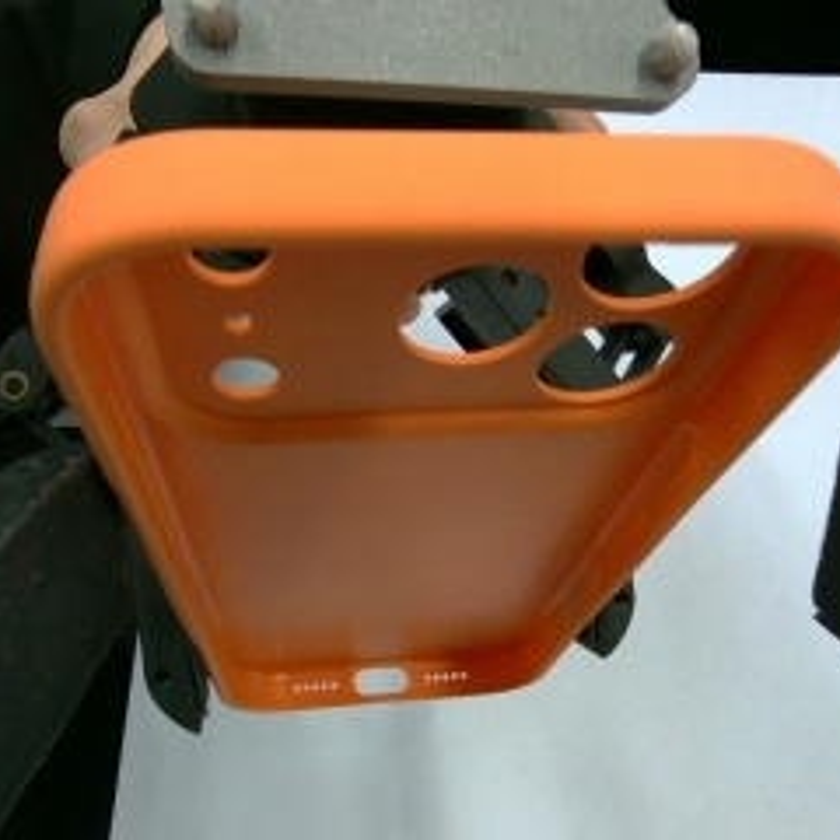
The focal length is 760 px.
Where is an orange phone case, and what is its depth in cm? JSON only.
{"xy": [400, 505], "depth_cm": 9.6}
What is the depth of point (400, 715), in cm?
24.0
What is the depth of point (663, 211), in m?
0.06
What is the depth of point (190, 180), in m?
0.06
